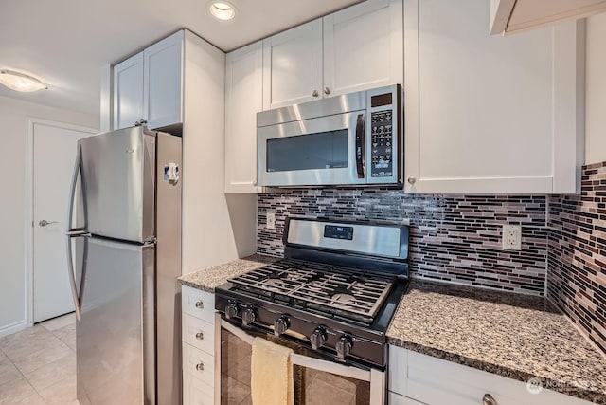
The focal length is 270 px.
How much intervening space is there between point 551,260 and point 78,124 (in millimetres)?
4367

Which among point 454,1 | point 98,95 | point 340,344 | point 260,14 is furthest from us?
point 98,95

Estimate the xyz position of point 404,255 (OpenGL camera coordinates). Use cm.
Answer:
(54, -28, -141)

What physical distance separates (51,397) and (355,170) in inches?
101

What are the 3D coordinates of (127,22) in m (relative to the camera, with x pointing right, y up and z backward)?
(-0.96, 0.98, -1.46)

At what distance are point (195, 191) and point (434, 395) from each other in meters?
1.45

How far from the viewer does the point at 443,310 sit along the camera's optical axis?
108cm

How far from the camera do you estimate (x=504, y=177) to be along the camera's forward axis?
3.35 feet

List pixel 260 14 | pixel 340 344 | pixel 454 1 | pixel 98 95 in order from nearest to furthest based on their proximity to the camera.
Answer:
pixel 340 344
pixel 454 1
pixel 260 14
pixel 98 95

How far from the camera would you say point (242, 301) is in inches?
47.8

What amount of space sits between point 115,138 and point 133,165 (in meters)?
0.24

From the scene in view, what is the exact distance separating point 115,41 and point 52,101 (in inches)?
69.9

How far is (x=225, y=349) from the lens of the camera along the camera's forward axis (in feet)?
4.30

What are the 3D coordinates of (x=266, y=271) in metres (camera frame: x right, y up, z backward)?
(-0.20, -0.39, -1.50)

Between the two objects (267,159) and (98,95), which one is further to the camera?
(98,95)

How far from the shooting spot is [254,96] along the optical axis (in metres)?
1.63

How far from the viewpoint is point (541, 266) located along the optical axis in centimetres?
121

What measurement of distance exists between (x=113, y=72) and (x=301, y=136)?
61.3 inches

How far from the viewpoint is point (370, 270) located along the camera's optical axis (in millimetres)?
1491

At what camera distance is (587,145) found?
90 centimetres

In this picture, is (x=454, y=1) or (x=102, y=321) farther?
(x=102, y=321)

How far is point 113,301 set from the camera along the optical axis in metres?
1.50

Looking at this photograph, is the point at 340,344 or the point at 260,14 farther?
the point at 260,14
